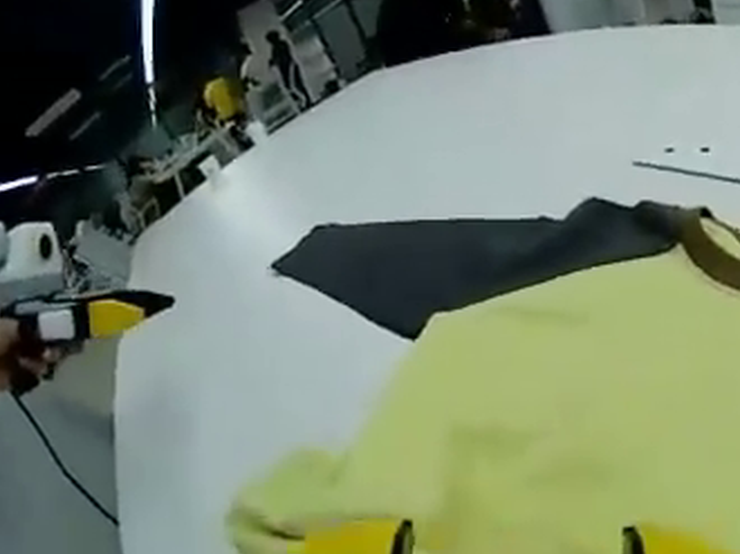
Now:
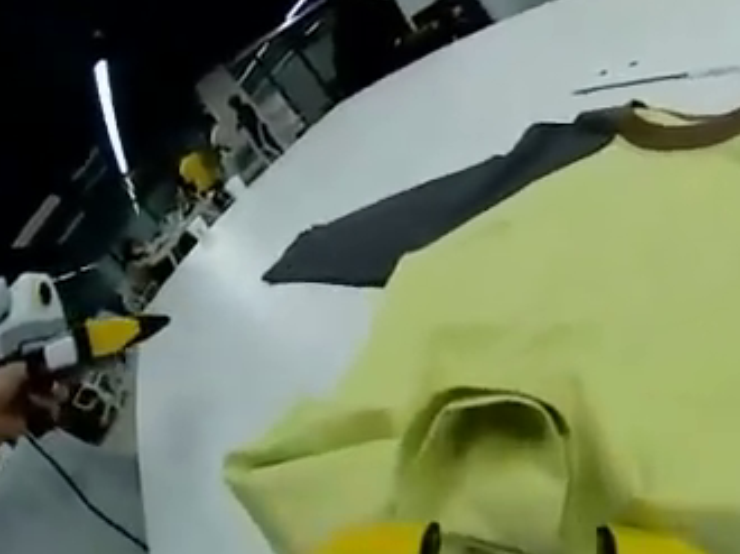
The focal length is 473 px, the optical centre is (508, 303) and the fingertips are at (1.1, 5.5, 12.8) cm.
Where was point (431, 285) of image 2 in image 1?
[460, 360]
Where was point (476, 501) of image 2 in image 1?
out of view
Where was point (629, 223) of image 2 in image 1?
[675, 362]
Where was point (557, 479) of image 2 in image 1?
out of view
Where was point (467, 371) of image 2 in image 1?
[486, 487]
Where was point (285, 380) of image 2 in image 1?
[286, 404]
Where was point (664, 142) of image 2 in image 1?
[727, 275]
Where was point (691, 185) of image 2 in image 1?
out of view
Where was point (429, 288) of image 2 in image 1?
[457, 362]
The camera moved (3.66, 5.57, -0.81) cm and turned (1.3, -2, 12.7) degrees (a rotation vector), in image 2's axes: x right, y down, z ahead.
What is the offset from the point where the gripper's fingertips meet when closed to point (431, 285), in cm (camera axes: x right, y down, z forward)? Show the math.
In image 1: (460, 360)
Lens distortion: small
Without the rotation = (460, 360) rotated by (-1.3, 2, -12.7) degrees = (491, 378)
Shift in y = 378 − 285 = 93 px
Pixels from centre = 378 − 303 = 75 px
Depth = (focal length × move down − pixels from centre × move ahead) / shift = (473 × 5.57 − 75 × (-0.81)) / 93 = (2634.61 − (-60.75)) / 93 = 2695.36 / 93 = 29.0 cm
Right of the camera = (x − centre x) × depth / focal length = (431 − 508) × 29.0 / 473 = -4.7 cm
Down from the camera = (y − centre y) × depth / focal length = (285 − 303) × 29.0 / 473 = -1.1 cm
From the fingertips = (right, down, depth) − fingertips = (-4.7, -1.1, 29.0) − (1.1, 5.5, 12.8) = (-5.8, -6.6, 16.2) cm
Would closing now pinch that exact spot? no
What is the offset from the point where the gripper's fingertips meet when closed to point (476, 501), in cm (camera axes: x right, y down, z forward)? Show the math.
In image 1: out of view, so can't triangulate
Depth by eye ≈ 13.7 cm
Right of the camera ≈ -1.0 cm
Down from the camera ≈ 6.1 cm
From the fingertips = (right, down, depth) − fingertips = (-1.0, 6.1, 13.7) − (1.1, 5.5, 12.8) = (-2.1, 0.6, 0.9) cm
Would closing now pinch that exact spot? maybe
